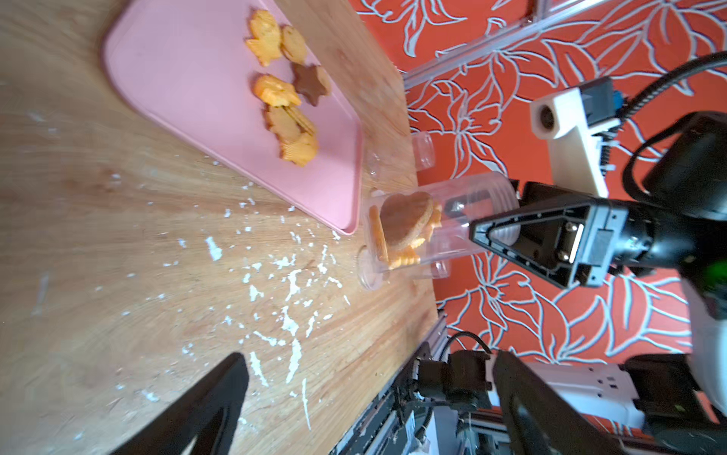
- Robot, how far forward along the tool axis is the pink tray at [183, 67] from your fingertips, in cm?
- Roughly 18.6 centimeters
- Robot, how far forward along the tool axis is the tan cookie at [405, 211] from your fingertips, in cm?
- Roughly 14.4 centimeters
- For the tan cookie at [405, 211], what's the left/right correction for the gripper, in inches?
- Right 1.3 inches
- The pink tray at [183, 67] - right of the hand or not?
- No
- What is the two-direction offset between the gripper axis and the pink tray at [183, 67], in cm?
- Left 15.8 centimeters, up 9.9 centimeters
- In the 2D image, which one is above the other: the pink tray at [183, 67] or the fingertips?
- The pink tray at [183, 67]
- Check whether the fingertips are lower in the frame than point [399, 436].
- No
